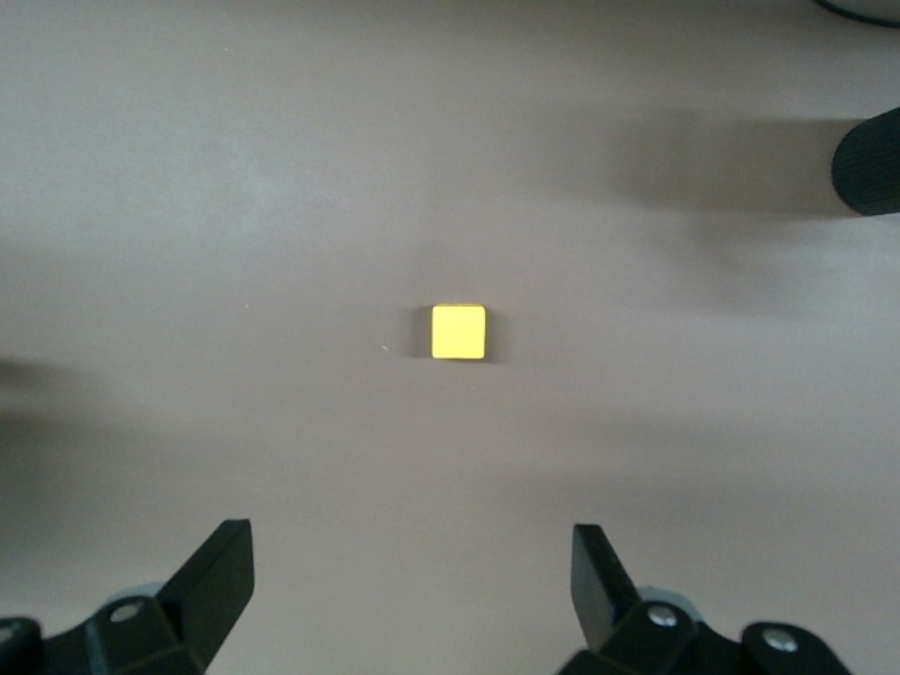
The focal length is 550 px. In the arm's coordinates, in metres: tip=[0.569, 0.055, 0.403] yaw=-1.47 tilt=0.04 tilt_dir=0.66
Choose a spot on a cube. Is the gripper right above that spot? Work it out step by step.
Cube: pixel (456, 332)
Going straight down, the gripper lands at: (447, 364)
Offset right in the image ~ 0.010 m
Offset up in the image ~ 0.036 m
Image right, in the arm's axes = (cos(yaw), sin(yaw)) = (cos(-1.47), sin(-1.47)) = (0.101, -0.995)
Image up, in the arm's axes = (-sin(yaw), cos(yaw)) = (0.995, 0.101)
Move = offset right * image right + offset up * image up = 0.010 * (0.101, -0.995) + 0.036 * (0.995, 0.101) = (0.037, -0.006) m
Goal = tip + move = (0.569, 0.055) + (0.037, -0.006) = (0.606, 0.049) m
Length of the move = sqrt(0.037**2 + (-0.006)**2) = 0.037 m
Lined up (within 0.02 m)? 0.037 >= 0.02, so no
